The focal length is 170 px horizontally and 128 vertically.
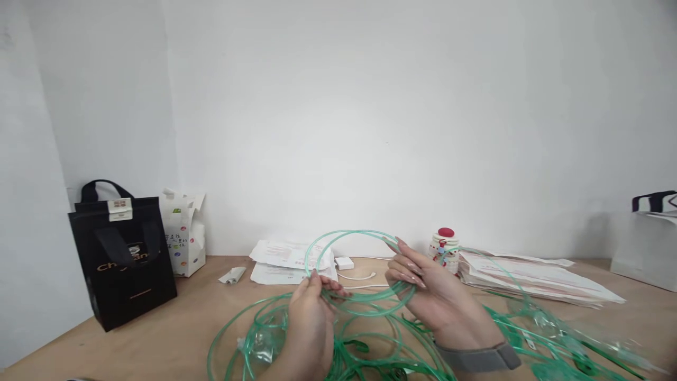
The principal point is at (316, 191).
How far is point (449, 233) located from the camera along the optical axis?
0.51 m

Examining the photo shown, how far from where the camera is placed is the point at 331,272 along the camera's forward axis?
1.643 feet

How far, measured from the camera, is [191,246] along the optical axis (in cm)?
48.8

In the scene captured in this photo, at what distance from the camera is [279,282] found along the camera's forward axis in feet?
1.54

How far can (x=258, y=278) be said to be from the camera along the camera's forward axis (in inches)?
18.42

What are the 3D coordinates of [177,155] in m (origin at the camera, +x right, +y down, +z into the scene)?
(-0.482, -0.165, 0.578)

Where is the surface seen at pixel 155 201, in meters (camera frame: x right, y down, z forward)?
(-0.359, 0.029, 0.371)

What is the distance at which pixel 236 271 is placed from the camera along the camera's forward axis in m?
0.50

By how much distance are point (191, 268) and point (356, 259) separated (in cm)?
51.0

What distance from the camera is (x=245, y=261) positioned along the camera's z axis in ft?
1.95

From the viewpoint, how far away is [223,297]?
413 millimetres

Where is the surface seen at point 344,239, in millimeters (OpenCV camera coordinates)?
(112, 257, 676)

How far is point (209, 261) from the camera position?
57.2 centimetres

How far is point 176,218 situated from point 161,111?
0.46 metres
